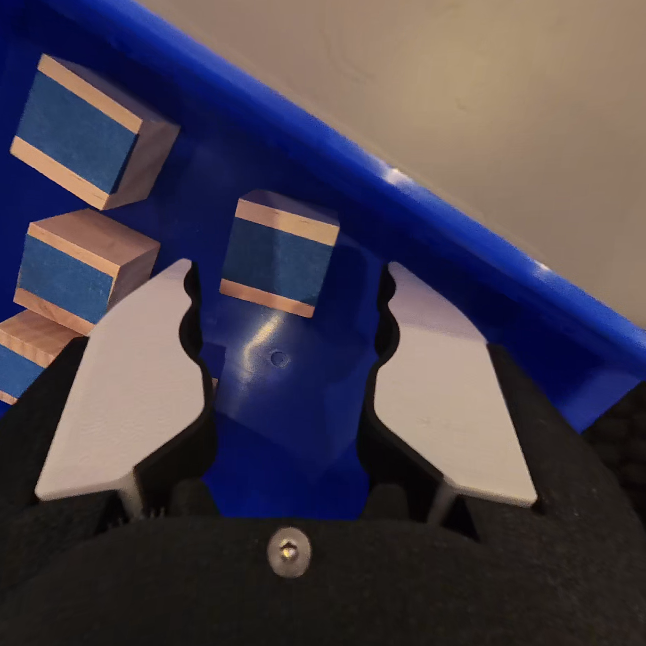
Query: Camera-to-point at 363,112 range? In meters, please. Digits only.
Result: 0.155
Query: Does the point at 490,237 fall at a range of less than 0.1m from the camera?
Result: Yes.
Query: How much is the distance from the point at 228,32 to the point at 478,35? In meters, please. Digits only.
Result: 0.100
Query: In terms of distance from the camera, does the point at 401,131 exceed the point at 510,338?
Result: No.
Query: What's the camera depth reading for the point at 478,35? In meters, please. Digits only.
Result: 0.142
Query: Between the point at 401,131 and the point at 102,385, what's the distance? In meters, please. Digits only.
Result: 0.148
Query: Work out how far the point at 102,385 is from the camera's viewpoint. In meters, please. Digits only.
Result: 0.075
Query: camera to the point at 228,32 distance pls
In meters, please. Digits only.
Result: 0.142
